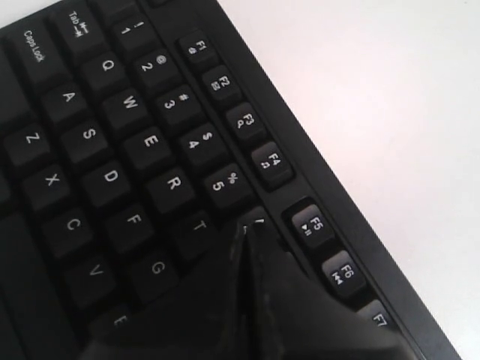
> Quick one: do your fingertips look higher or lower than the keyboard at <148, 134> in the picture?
Lower.
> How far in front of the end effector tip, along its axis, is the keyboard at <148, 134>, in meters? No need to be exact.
0.04m.
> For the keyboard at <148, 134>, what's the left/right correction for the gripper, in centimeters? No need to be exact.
4cm to the left.
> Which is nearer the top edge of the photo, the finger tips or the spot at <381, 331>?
The finger tips.
